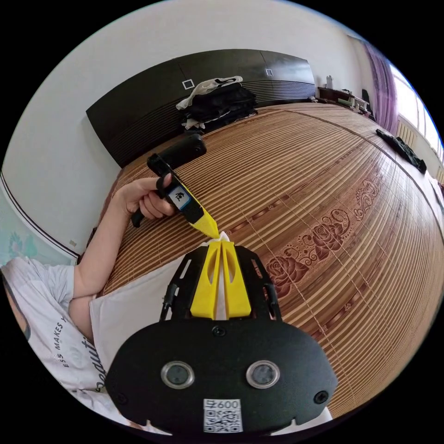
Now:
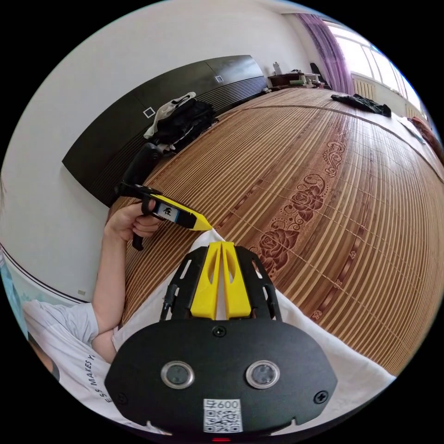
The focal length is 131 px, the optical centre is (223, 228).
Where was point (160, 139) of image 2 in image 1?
[192, 114]
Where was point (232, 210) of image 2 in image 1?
[249, 218]
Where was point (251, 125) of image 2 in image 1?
[290, 130]
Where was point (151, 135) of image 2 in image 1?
[183, 107]
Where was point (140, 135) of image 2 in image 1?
[172, 104]
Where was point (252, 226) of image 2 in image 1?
[264, 244]
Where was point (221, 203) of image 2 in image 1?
[239, 206]
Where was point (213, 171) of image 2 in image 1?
[239, 167]
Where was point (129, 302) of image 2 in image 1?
[116, 274]
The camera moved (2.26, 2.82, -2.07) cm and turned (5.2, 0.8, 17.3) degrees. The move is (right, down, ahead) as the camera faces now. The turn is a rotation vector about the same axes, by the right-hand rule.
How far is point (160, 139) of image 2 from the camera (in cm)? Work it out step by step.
Same point in image 1: (192, 114)
Lens distortion: too large to triangulate
Depth by eye ~ 60.9 cm
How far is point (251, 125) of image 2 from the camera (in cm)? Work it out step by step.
Same point in image 1: (290, 130)
Lens distortion: too large to triangulate
Depth by eye ~ 49.1 cm
